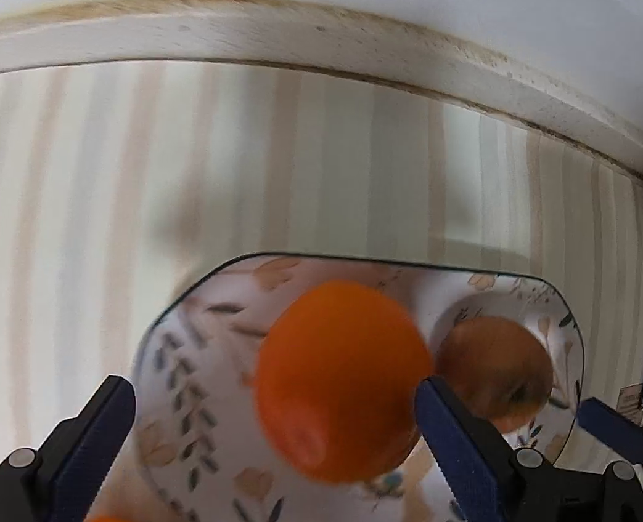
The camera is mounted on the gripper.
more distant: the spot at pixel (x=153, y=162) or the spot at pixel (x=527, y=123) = the spot at pixel (x=527, y=123)
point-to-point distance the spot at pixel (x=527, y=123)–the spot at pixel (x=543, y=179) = 4.3 centimeters
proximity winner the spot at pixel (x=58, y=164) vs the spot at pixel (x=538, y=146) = the spot at pixel (x=58, y=164)
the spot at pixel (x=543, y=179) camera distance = 24.0 centimeters
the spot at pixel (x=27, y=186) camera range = 16.6 centimeters
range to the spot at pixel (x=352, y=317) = 12.9 centimeters
